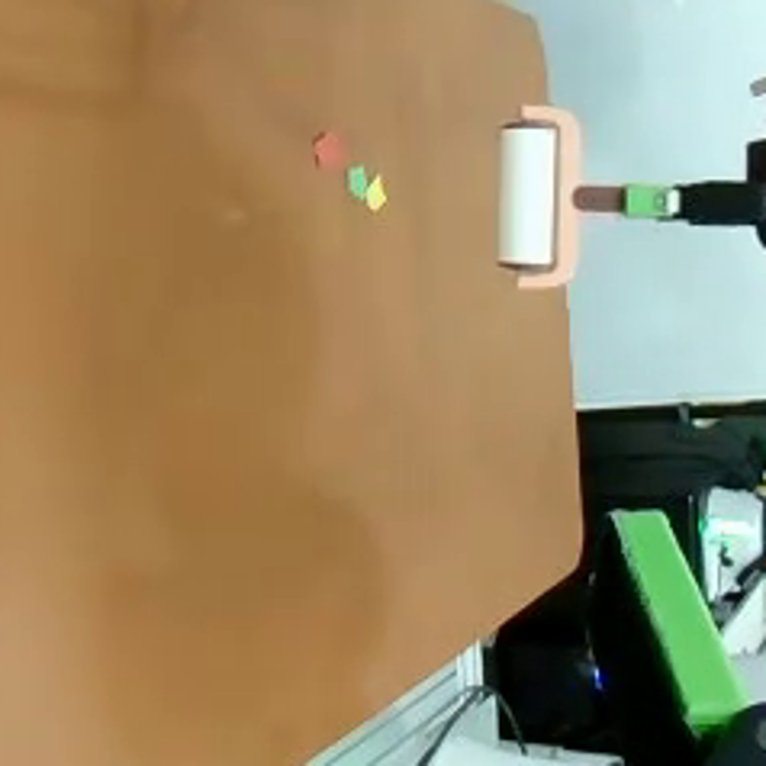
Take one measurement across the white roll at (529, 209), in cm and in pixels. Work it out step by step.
True span: about 10.5 cm
Endpoints: (529, 127), (529, 268)
Span in pixels = 268 - 127 = 141 px
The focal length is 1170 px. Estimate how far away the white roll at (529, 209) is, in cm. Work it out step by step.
Depth = focal length * true span / span in pixels = 1170 * 10.5 / 141 = 87.1 cm
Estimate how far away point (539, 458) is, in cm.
114.3
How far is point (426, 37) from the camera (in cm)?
100.6
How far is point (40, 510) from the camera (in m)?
0.564
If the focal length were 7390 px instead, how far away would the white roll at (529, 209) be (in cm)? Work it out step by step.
Depth = focal length * true span / span in pixels = 7390 * 10.5 / 141 = 550.3 cm
